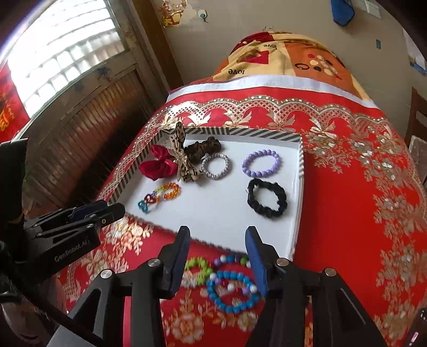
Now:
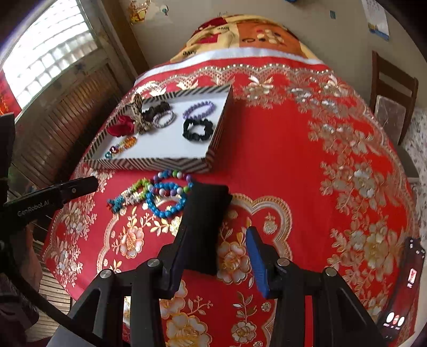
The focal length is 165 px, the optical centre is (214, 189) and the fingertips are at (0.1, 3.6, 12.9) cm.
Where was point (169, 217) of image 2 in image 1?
[238, 313]
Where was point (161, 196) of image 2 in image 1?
[228, 290]
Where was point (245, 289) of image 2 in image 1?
out of view
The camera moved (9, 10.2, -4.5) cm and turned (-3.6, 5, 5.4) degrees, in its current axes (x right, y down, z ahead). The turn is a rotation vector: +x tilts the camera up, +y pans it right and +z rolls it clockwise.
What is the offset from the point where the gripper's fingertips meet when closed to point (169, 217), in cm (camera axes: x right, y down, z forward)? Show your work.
In image 1: (238, 313)
Lens distortion: too large to triangulate
Estimated depth ≈ 22.0 cm
Right of the camera ≈ -6.2 cm
Down from the camera ≈ 3.9 cm
Offset = (right, down, depth) − fingertips = (-6.2, 3.9, 22.0) − (0.1, 3.6, 12.9) = (-6.3, 0.3, 9.1) cm
Between the fingers? no
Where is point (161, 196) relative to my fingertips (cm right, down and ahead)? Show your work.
In image 1: (228, 290)
Lens distortion: too large to triangulate
Estimated depth ≈ 24.2 cm
Right of the camera ≈ -8.1 cm
Down from the camera ≈ 1.1 cm
Offset = (right, down, depth) − fingertips = (-8.1, 1.1, 24.2) − (0.1, 3.6, 12.9) = (-8.2, -2.5, 11.3) cm
Between the fingers? no
